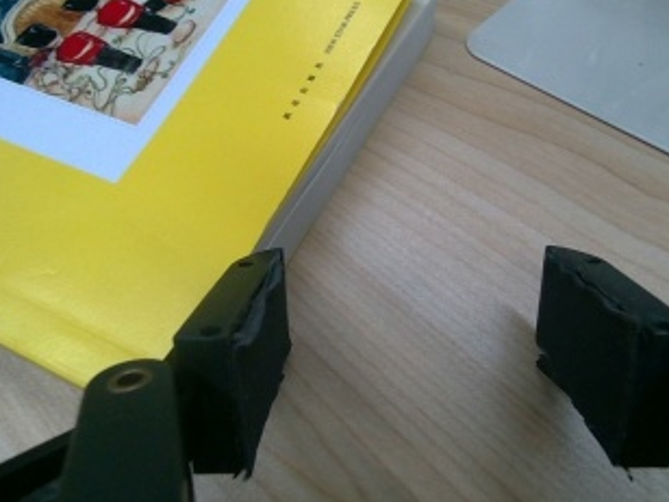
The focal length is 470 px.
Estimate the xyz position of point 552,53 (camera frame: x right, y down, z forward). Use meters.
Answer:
(0.073, -0.066, 0.152)

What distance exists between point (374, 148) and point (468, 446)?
8.3 centimetres

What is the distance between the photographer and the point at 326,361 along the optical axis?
0.105 metres

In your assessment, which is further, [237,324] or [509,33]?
[509,33]

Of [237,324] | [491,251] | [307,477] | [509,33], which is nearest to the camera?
[237,324]

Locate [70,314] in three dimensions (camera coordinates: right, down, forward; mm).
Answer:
(-52, 13, 99)

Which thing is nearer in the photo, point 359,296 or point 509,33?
point 359,296

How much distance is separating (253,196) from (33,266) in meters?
0.048

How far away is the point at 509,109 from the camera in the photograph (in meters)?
0.141

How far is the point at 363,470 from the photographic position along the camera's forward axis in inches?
3.66

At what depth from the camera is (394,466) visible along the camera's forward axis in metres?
0.093

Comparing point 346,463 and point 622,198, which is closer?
point 346,463

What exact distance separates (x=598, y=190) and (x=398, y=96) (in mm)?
66

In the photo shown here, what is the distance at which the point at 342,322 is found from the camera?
0.110m

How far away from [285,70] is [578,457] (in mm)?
109

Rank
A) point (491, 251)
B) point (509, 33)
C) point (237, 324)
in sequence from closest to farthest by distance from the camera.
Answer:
point (237, 324), point (491, 251), point (509, 33)

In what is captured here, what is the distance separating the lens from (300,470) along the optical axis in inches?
3.70

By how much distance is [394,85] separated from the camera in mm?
143

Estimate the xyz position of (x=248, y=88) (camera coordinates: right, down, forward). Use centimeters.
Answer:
(-2.1, -4.0, 11.7)

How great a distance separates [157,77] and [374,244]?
0.070 metres

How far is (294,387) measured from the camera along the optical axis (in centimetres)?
10.3

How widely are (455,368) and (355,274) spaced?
3.2cm

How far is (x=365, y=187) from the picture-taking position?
0.129m
